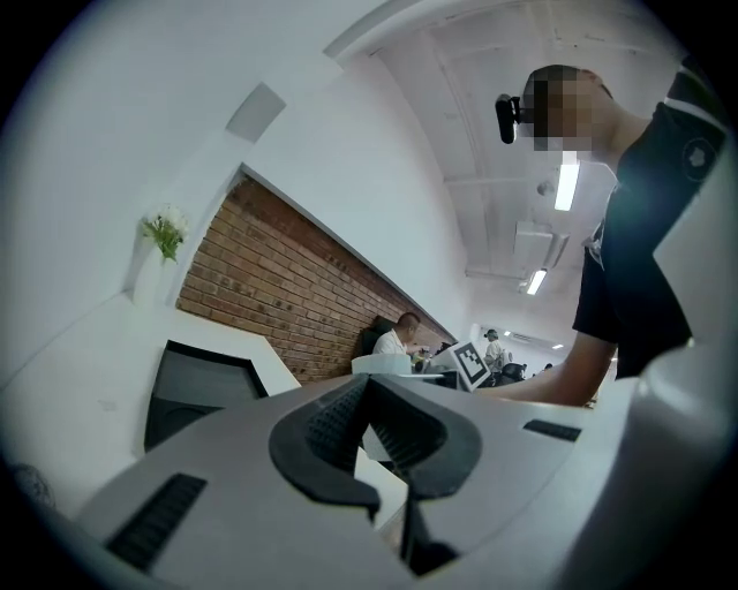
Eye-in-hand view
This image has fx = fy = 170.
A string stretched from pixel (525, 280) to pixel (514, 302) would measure 5 ft.
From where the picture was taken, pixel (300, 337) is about 4 ft away.
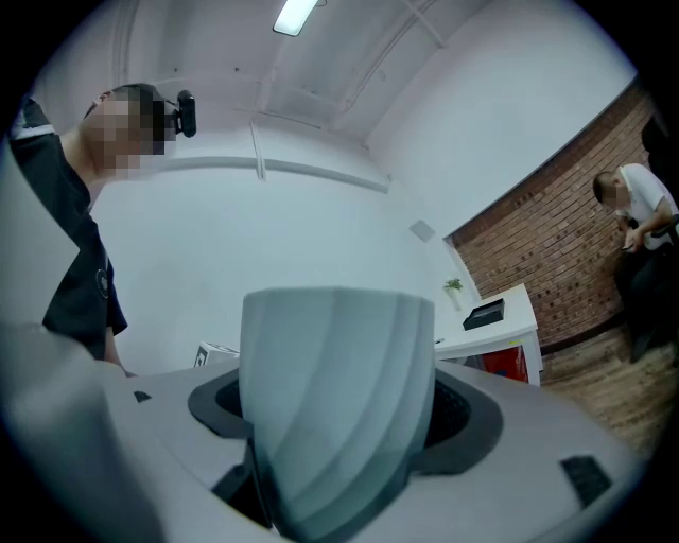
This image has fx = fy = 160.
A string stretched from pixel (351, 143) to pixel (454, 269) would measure 6 ft.
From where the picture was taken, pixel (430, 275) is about 4 ft away.
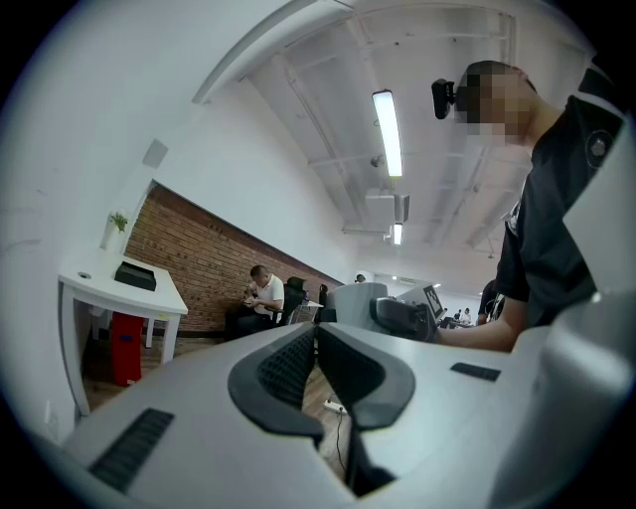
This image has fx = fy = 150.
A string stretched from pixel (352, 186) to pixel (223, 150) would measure 8 ft.
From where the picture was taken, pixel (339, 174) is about 8 ft away.
